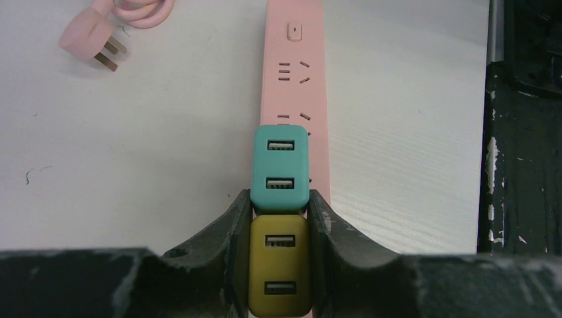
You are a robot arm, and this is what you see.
From where the camera is, is the yellow plug located at <278, 271> the more distant one compared to the spot at pixel <197, 138>? (Y/N)
Answer:
N
Which is farther away in this picture, the pink strip located at <295, 73> or the spot at pixel <247, 299>?
Answer:
The pink strip located at <295, 73>
Please tell me the depth of the teal plug located at <281, 169> as seen from the camera.
Answer:
Approximately 12.5 centimeters
How far back from the lens is the spot at pixel <160, 264>?
Answer:
Approximately 3.7 centimeters
What depth would a depth sensor at the camera report for the spot at pixel <323, 162>?
Answer:
Approximately 17.7 centimeters
What distance is the spot at pixel <502, 303> from the camera at?
Answer:
Approximately 3.1 centimeters
Distance of the spot at pixel <127, 92> from the lens?
Answer:
Approximately 22.0 centimeters
i need the depth for the spot at pixel <261, 23>
Answer:
Approximately 25.1 centimeters
